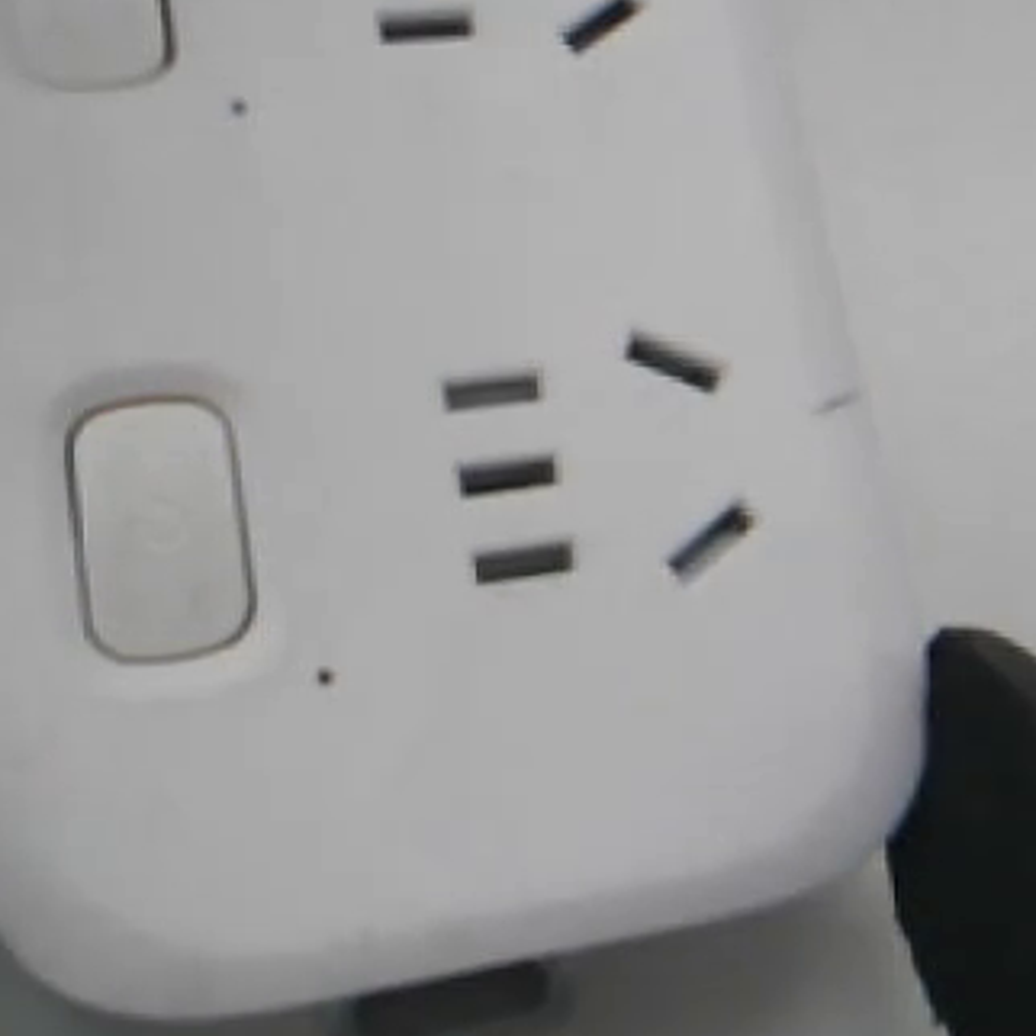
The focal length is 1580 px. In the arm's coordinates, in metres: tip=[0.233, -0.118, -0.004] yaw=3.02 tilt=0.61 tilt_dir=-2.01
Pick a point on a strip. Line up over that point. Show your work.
Strip: pixel (390, 751)
Spot straight below the gripper: (440, 811)
Offset right in the picture ≈ -0.009 m
Offset up in the picture ≈ 0.004 m
Picture right, in the arm's axes = (cos(yaw), sin(yaw)) = (cos(3.02), sin(3.02)) = (-0.993, 0.121)
Picture up, in the arm's axes = (-sin(yaw), cos(yaw)) = (-0.121, -0.993)
Move = offset right × picture right + offset up × picture up = -0.009 × (-0.993, 0.121) + 0.004 × (-0.121, -0.993) = (0.008, -0.005) m
New position = tip + move = (0.233, -0.118) + (0.008, -0.005) = (0.241, -0.123) m
Length of the move = √(0.008² + (-0.005)²) = 0.009 m
Lined up already (within 0.02 m)? 0.009 < 0.02, so yes
